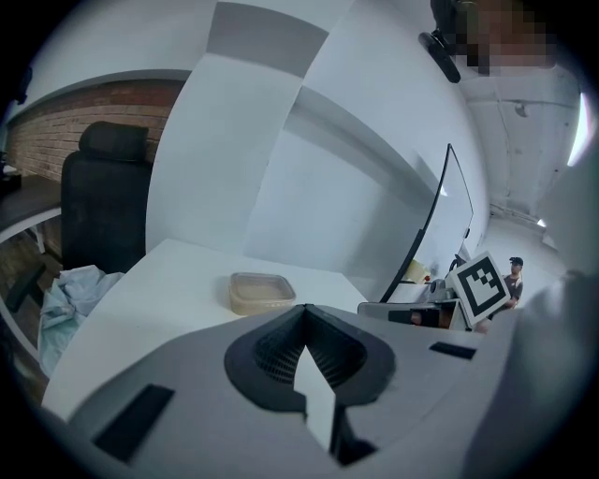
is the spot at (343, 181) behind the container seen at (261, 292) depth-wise Yes
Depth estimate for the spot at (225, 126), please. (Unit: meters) I'd estimate 0.357 m.
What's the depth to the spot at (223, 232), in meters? About 0.471 m.
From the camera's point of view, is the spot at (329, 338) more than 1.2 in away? Yes
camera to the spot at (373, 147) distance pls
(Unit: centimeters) 67.4 cm from the camera.
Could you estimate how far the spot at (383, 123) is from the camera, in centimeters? 52.3 cm or so.
